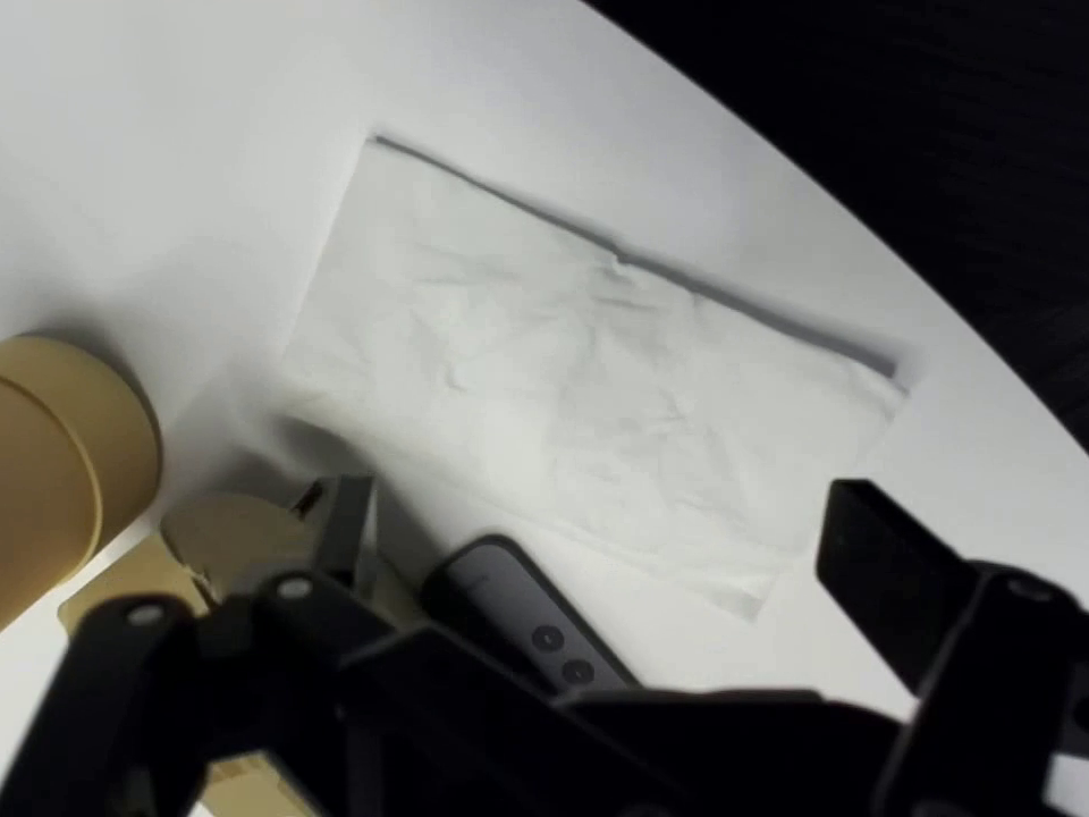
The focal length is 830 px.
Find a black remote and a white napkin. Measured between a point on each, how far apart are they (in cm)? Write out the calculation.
Black remote: at (489, 594), depth ≈ 33.6 cm
White napkin: at (504, 359), depth ≈ 30.8 cm
Difference across the image ≈ 9.3 cm
Depth difference = 33.6 − 30.8 = 2.8 cm
Straight-line distance = √(difference across the image² + depth difference²) = √(9.3² + 2.8²) = 9.7 cm
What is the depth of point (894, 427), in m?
0.289
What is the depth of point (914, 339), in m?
0.277
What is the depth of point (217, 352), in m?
0.330
